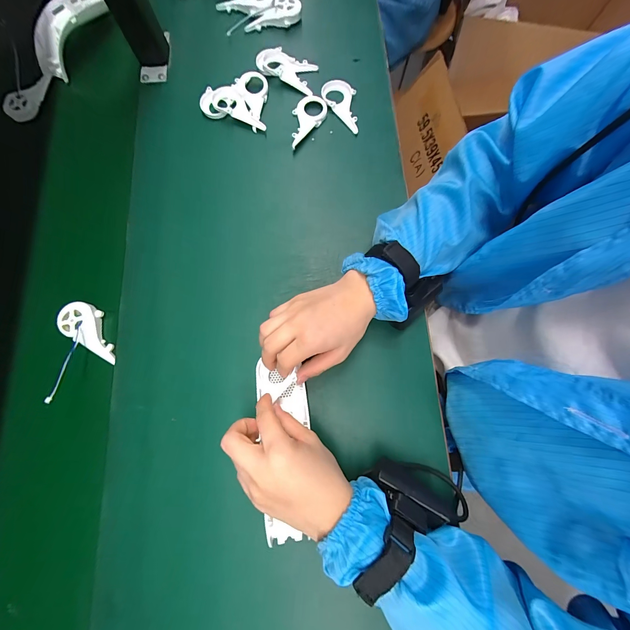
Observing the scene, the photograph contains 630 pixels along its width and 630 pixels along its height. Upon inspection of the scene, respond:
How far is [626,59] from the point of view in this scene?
19.0 centimetres

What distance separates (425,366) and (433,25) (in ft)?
3.68

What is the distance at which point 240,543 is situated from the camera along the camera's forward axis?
32.8cm

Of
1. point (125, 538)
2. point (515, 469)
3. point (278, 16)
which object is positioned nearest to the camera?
point (515, 469)

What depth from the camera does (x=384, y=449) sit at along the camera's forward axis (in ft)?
1.05

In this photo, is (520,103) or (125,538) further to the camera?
(125,538)

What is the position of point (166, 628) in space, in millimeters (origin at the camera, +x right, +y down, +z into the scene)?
(-157, 331, 293)

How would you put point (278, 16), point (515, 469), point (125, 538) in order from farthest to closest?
point (278, 16)
point (125, 538)
point (515, 469)

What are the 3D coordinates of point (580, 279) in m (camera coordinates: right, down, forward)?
(0.189, -0.026, 0.197)

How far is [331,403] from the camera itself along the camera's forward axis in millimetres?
331

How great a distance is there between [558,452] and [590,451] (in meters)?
0.02

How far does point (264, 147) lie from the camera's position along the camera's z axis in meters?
0.41

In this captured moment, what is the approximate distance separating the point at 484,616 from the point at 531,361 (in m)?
0.19

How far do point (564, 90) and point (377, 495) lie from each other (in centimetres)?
37.7

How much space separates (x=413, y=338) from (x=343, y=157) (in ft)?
0.93

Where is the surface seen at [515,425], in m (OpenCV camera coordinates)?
(0.162, 0.089, 0.224)

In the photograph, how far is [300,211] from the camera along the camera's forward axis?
0.39 metres

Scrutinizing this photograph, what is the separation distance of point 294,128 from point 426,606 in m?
0.54

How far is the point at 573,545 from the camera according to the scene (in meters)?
0.19

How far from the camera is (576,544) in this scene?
0.19m

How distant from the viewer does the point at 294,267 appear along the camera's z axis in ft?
1.20

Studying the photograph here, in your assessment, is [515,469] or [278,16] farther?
[278,16]
